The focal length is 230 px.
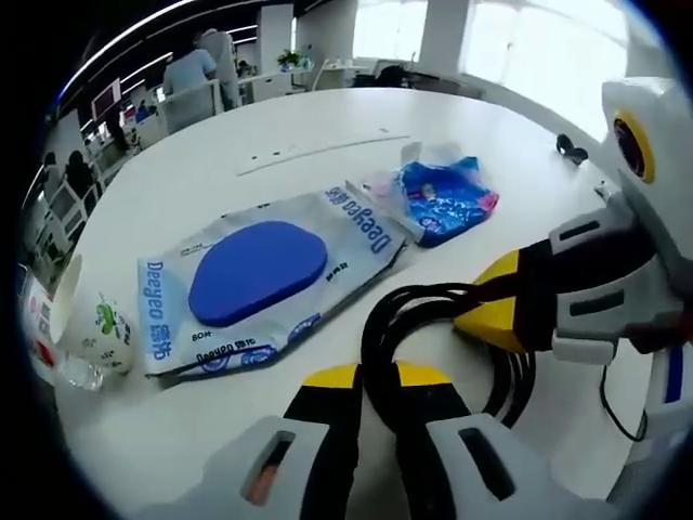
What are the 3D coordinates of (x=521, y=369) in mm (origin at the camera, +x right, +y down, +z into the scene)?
(108, 72, 125)

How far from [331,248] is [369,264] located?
34 mm

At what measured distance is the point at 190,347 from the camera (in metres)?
0.11

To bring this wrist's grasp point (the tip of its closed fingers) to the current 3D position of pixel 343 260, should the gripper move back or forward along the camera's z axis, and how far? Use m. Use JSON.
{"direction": "forward", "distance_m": 0.039}

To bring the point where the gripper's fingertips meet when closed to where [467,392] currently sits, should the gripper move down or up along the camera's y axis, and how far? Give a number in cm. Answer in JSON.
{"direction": "down", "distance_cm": 2.7}

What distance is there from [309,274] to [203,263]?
0.09 m

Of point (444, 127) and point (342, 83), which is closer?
point (444, 127)

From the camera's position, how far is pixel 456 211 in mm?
209

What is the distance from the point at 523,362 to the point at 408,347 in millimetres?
86

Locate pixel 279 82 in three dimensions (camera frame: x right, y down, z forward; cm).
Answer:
(-106.8, -221.3, 192.5)

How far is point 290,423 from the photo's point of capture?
0.06 m

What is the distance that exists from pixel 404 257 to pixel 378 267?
0.110 feet

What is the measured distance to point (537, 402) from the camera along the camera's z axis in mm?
110

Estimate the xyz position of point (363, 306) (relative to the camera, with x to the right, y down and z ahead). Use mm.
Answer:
(-4, 25, 153)

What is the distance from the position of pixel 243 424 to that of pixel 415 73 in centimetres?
286.1

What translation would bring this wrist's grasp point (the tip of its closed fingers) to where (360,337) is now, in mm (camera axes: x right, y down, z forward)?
(-3, -7, 15)

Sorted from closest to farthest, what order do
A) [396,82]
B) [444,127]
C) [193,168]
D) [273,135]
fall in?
[193,168]
[273,135]
[444,127]
[396,82]

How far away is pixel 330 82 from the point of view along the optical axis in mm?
2153

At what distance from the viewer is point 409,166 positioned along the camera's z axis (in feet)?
0.59

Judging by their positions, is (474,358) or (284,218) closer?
(474,358)

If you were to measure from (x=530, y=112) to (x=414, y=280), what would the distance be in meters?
2.51

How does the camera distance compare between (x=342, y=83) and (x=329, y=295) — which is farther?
(x=342, y=83)

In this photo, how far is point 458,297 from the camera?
148mm

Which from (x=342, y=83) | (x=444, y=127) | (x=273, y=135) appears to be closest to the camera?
(x=273, y=135)

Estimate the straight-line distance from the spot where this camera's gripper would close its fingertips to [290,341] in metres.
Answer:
0.04

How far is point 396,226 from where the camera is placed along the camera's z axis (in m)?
0.16

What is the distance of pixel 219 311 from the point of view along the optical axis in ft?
0.41
